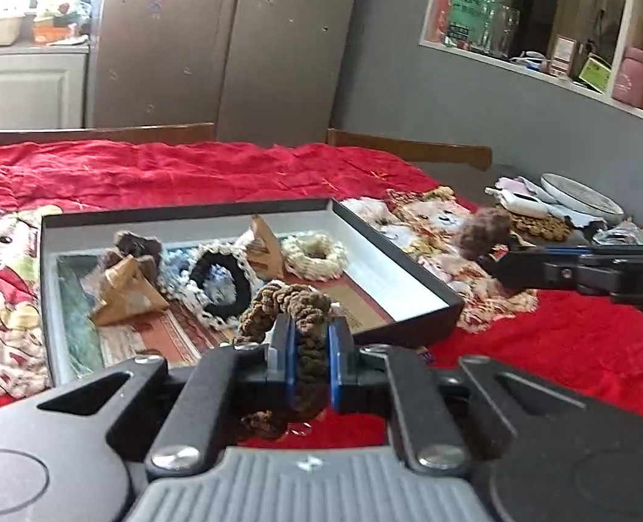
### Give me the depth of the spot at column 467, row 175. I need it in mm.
About 922 mm from the camera.

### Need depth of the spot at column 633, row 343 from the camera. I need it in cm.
I'd say 42.9 cm.

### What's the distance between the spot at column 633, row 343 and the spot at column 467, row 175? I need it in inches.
Looks like 22.4 in.

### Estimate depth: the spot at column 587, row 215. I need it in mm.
It's 801 mm away.

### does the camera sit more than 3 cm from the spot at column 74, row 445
Yes.

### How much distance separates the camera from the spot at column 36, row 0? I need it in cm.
Maybe 141.6 cm.

